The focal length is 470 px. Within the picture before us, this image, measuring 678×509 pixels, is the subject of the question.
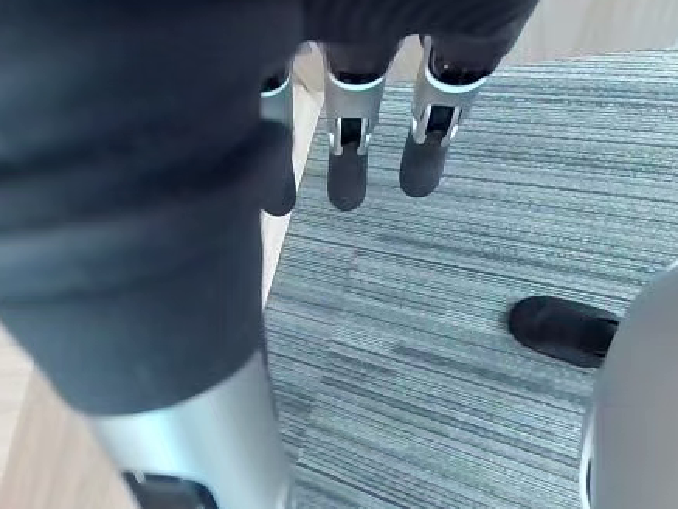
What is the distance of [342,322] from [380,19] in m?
0.596

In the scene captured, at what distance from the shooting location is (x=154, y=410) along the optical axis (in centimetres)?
5.8

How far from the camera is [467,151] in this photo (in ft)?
2.170

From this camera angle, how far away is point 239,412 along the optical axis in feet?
0.205

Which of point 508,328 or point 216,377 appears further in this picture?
point 508,328

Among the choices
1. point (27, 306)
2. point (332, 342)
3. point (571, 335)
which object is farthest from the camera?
point (332, 342)

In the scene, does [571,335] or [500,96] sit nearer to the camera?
[571,335]

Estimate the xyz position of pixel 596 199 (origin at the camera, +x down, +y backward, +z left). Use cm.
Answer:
(-6.2, -60.0, -30.1)

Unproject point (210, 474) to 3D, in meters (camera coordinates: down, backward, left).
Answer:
(0.031, -0.061, 0.018)

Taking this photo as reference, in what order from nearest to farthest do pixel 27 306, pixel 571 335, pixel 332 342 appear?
pixel 27 306 < pixel 571 335 < pixel 332 342

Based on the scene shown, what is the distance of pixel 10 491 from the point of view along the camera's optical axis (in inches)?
26.46

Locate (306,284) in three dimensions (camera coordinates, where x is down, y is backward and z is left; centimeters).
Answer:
(4.4, -68.6, 4.9)

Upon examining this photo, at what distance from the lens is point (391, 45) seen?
134 millimetres

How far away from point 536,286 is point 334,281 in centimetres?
25.6

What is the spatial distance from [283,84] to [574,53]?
0.574 metres

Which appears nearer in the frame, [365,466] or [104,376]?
[104,376]

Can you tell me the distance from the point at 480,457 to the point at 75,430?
1.918 feet

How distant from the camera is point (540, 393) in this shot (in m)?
0.559

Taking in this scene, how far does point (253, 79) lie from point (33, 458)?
851mm

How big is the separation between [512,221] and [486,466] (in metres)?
0.303

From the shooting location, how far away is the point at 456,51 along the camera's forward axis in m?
0.130

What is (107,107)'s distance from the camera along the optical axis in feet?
0.148

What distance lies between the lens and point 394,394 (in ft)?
1.996
